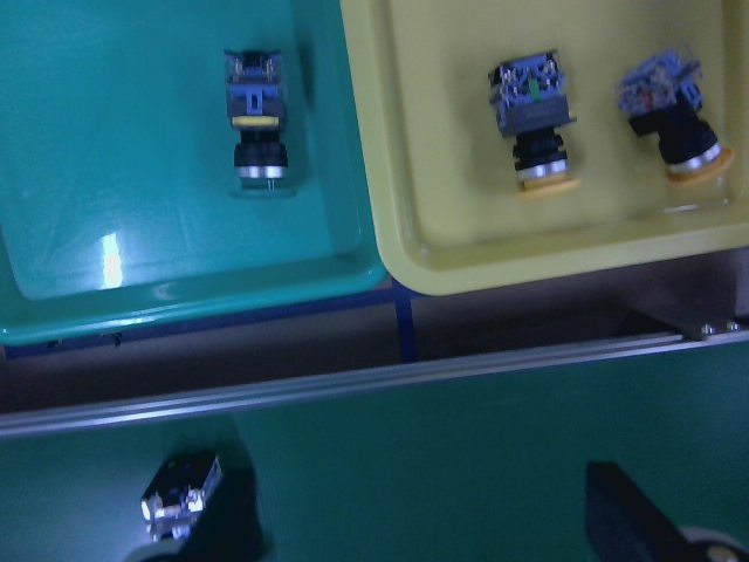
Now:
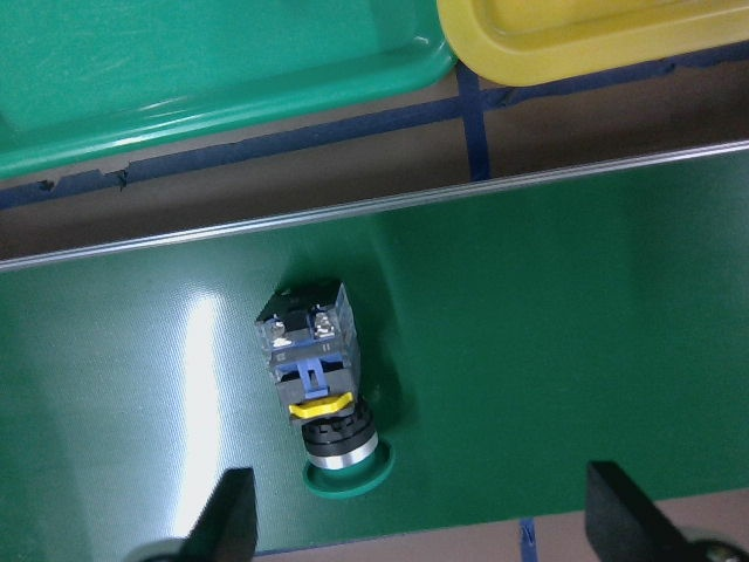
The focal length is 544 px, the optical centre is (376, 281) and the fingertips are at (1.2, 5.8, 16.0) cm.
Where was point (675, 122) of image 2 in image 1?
[554, 312]
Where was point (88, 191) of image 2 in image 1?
[87, 347]
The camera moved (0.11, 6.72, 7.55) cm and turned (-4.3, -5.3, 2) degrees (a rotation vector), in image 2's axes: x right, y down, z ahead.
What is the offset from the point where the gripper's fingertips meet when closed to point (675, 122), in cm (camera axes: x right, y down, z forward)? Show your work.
In image 1: (554, 312)
Lens distortion: small
Without the rotation = (554, 312) rotated by (4.3, 5.3, -2) degrees = (612, 264)
Parallax in y = 264 - 122 = 142 px
Pixels from centre = 264 - 281 = -17 px
Depth = (focal length · move down - pixels from centre · move ahead) / parallax = (544 · 6.72 - (-17) · 7.55) / 142 = (3655.68 - (-128.35)) / 142 = 3784.03 / 142 = 26.6 cm
Right of the camera = (x - centre x) · depth / focal length = (675 - 376) · 26.6 / 544 = 14.6 cm
Down from the camera = (y - centre y) · depth / focal length = (122 - 281) · 26.6 / 544 = -7.8 cm
From the fingertips = (right, down, depth) - fingertips = (14.6, -7.8, 26.6) - (1.2, 5.8, 16.0) = (13.4, -13.6, 10.6) cm
Would the fingertips close on that exact spot? no
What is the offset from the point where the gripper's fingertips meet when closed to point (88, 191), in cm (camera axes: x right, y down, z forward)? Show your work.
In image 1: (87, 347)
Lens distortion: small
Without the rotation = (87, 347) rotated by (4.3, 5.3, -2) degrees = (152, 313)
Parallax in y = 313 - 191 = 122 px
Pixels from centre = 313 - 281 = 32 px
Depth = (focal length · move down - pixels from centre · move ahead) / parallax = (544 · 6.72 - 32 · 7.55) / 122 = (3655.68 - 241.6) / 122 = 3414.08 / 122 = 28.0 cm
Right of the camera = (x - centre x) · depth / focal length = (88 - 376) · 28.0 / 544 = -14.8 cm
Down from the camera = (y - centre y) · depth / focal length = (191 - 281) · 28.0 / 544 = -4.6 cm
From the fingertips = (right, down, depth) - fingertips = (-14.8, -4.6, 28.0) - (1.2, 5.8, 16.0) = (-16.0, -10.4, 12.0) cm
Would the fingertips close on that exact spot? no
